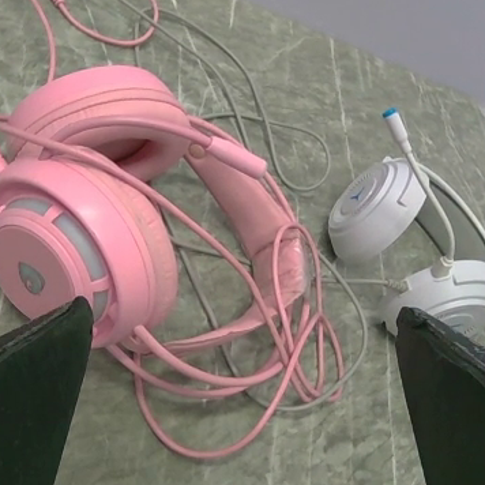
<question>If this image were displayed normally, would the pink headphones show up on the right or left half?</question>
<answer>left</answer>
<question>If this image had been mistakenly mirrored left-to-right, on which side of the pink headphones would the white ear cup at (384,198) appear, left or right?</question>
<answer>left</answer>
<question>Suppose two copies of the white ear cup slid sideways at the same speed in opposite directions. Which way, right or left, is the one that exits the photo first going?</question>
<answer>right</answer>
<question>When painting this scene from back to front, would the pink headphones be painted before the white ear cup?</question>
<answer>no</answer>
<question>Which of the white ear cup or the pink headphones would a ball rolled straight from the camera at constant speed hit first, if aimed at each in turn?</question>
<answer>the pink headphones</answer>
